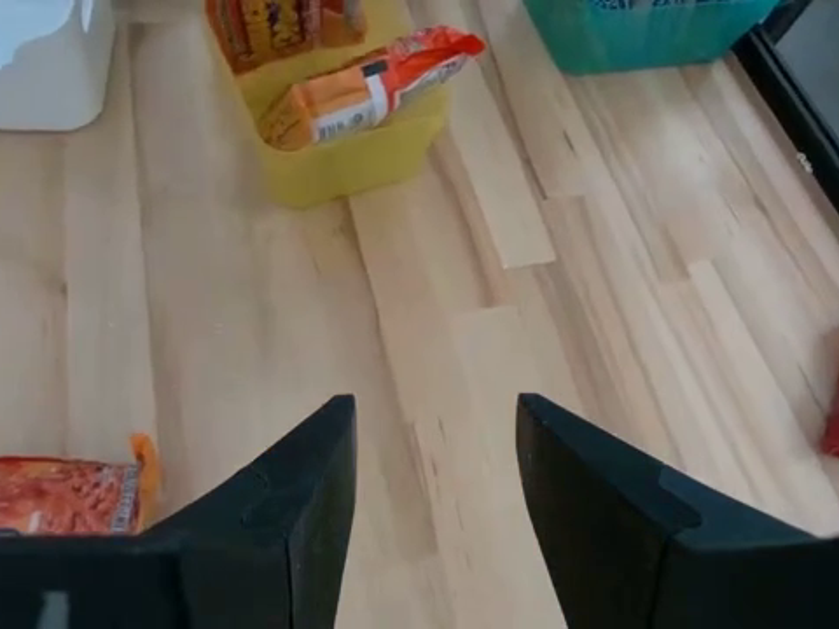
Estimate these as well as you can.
Q1. How far is it, along the gripper's heading, from the fingertips to the orange-edged packet at pixel x=11, y=495, in centimetres?
A1. 11.5 cm

Q2. How far is it, along the gripper's heading, from the fingertips to the translucent yellow plastic bin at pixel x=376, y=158, in centimetres?
A2. 27.7 cm

Q3. For alignment with the orange-edged packet at pixel x=11, y=495, what lateral step should the arm take, in centimetres?
A3. left by 18.3 cm

Q4. Follow the gripper's pointing line: does it get within 2 cm of the translucent yellow plastic bin?
A4. no

Q5. In the camera's picture, would you move the gripper up or down to point at the orange-edged packet at pixel x=11, y=495?
A5. down

